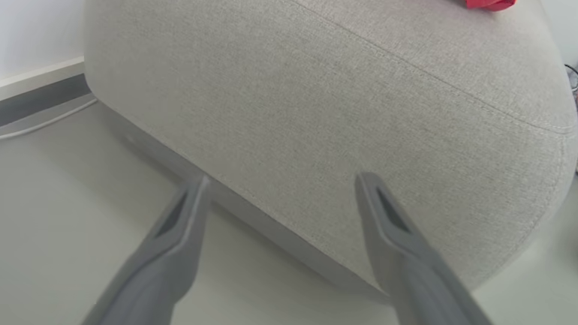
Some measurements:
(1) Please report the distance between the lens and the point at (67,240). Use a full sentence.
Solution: Judging by eye, the point at (67,240) is 45.3 cm from the camera.
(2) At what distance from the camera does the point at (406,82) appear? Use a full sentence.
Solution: The point at (406,82) lies at roughly 30.5 cm from the camera.
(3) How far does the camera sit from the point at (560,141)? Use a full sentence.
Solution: The camera depth at the point at (560,141) is 29.9 cm.
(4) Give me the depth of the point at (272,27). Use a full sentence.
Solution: The camera's distance to the point at (272,27) comes out to 33.2 cm.
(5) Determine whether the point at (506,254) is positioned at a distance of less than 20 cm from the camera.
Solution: no
